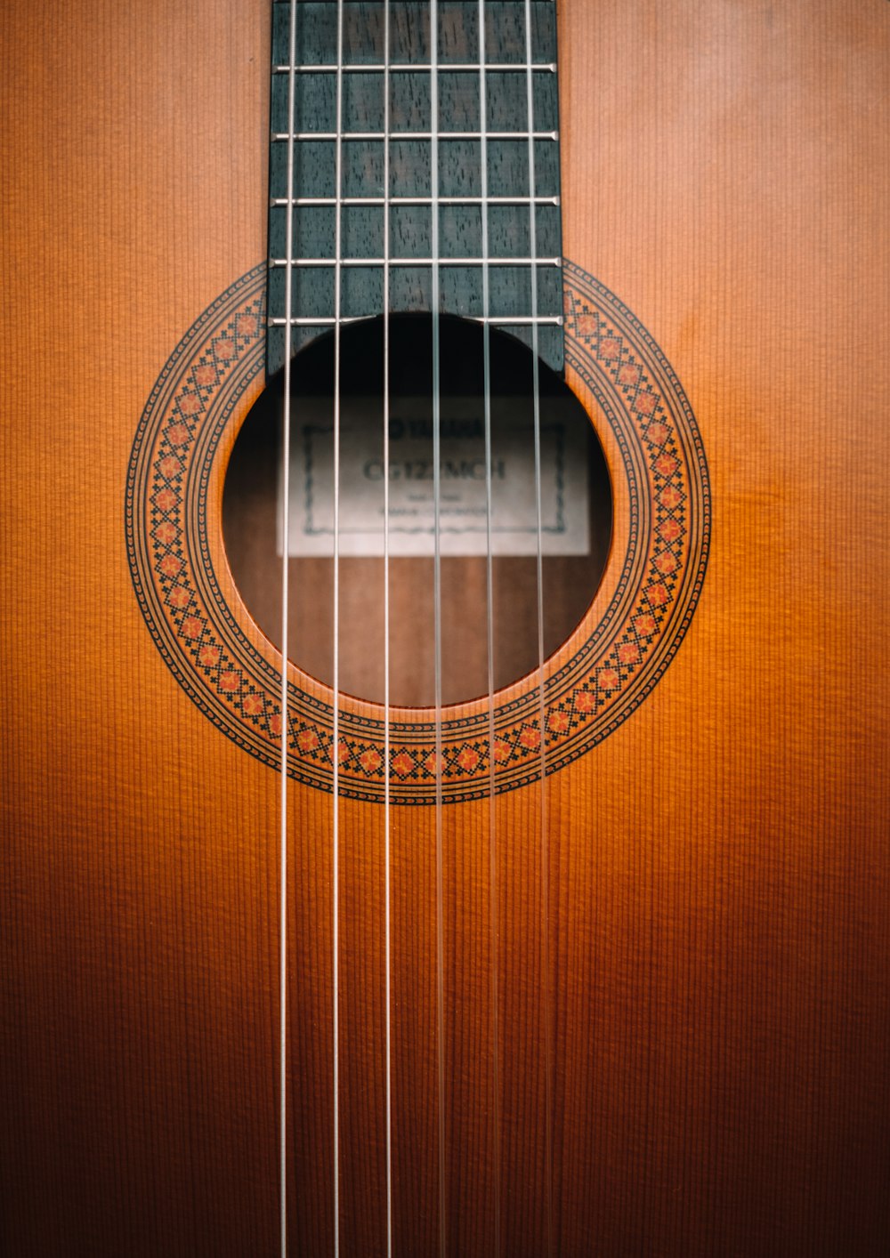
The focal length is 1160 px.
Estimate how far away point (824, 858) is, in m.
0.231
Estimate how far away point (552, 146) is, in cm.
23.3
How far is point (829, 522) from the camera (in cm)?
23.3
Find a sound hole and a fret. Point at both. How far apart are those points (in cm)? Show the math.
Sound hole: at (416, 512), depth ≈ 29.2 cm
Fret: at (471, 319), depth ≈ 23.4 cm
Offset across the image ≈ 3.6 cm
Depth offset = 29.2 - 23.4 = 5.8 cm
Straight-line distance = √(offset across the image² + depth offset²) = √(3.6² + 5.8²) = 6.8 cm
